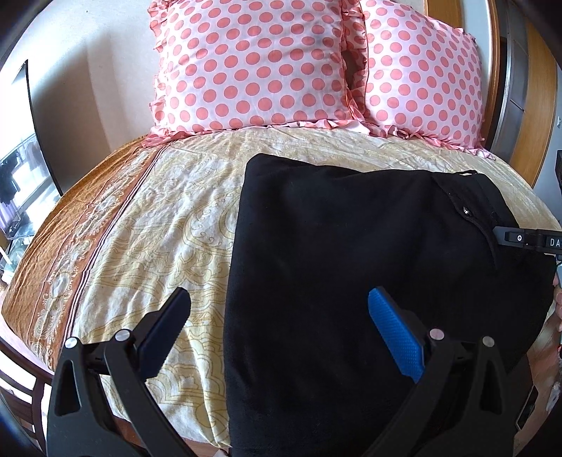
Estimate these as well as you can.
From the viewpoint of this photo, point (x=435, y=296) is 11.0 cm away.
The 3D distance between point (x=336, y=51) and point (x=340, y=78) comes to 6.6 cm.
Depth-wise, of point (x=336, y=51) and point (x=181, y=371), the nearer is point (x=181, y=371).
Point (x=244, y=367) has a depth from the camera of 9.3 cm.
